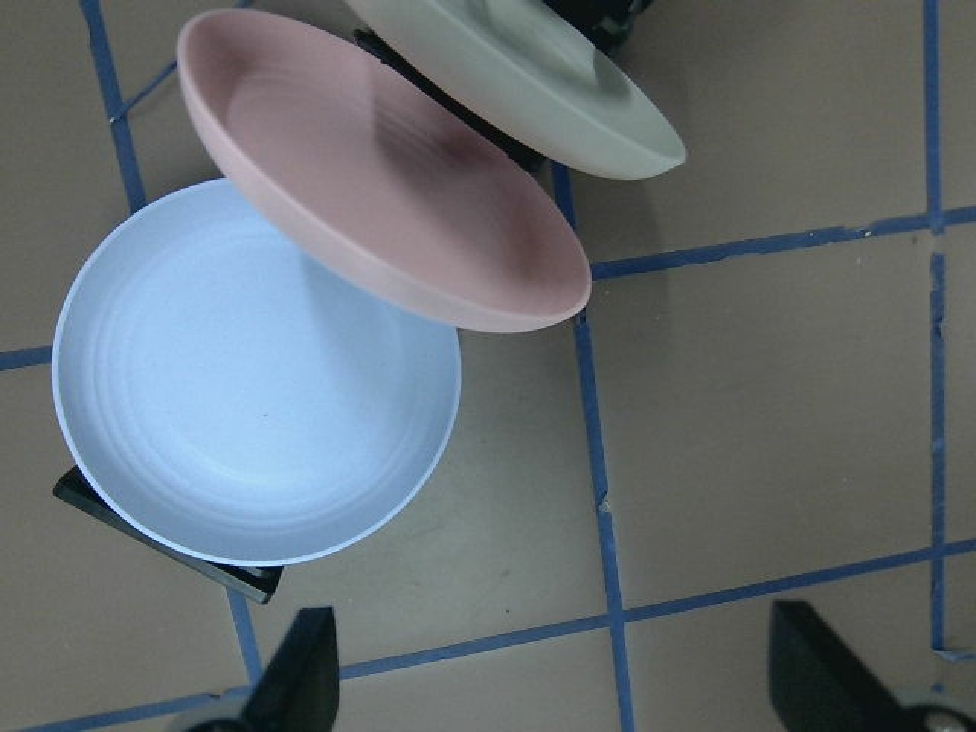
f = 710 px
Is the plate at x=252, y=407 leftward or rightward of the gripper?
Left
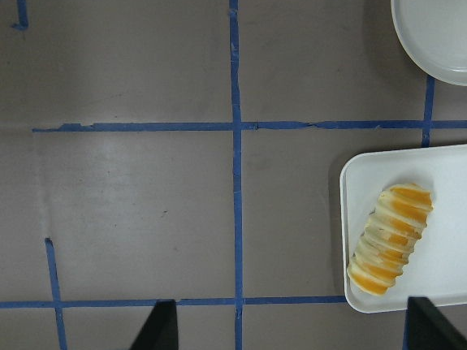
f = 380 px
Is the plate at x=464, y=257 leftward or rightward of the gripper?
Right
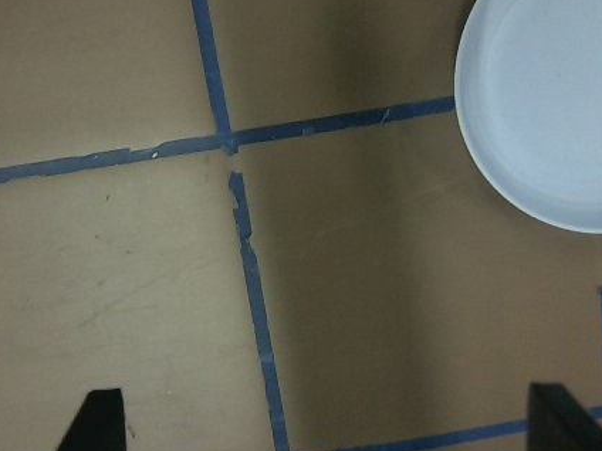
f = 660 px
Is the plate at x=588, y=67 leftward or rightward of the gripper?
Right
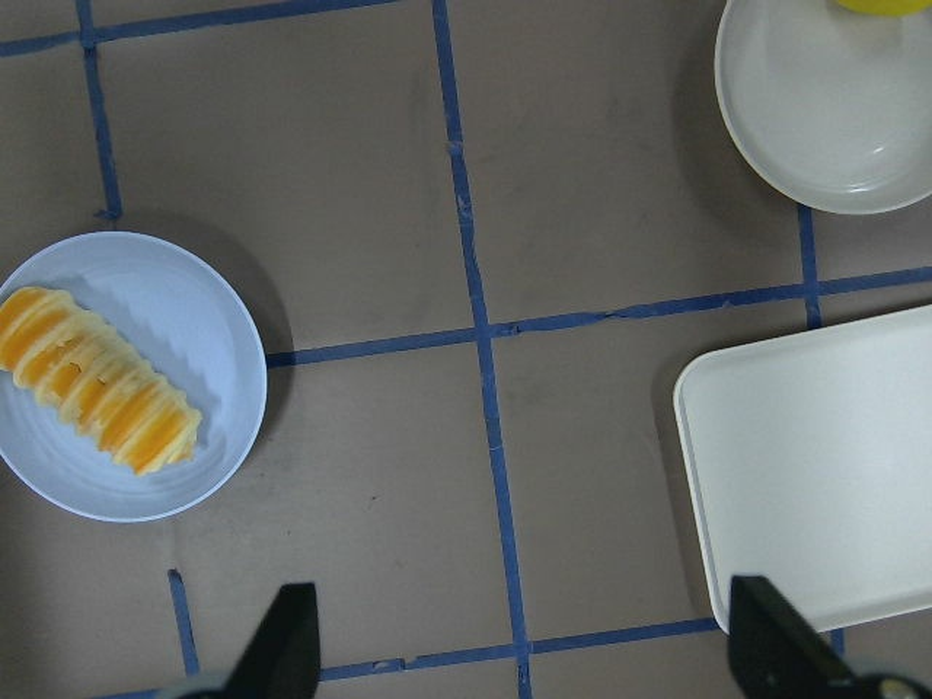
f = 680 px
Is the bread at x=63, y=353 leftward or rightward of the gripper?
Left
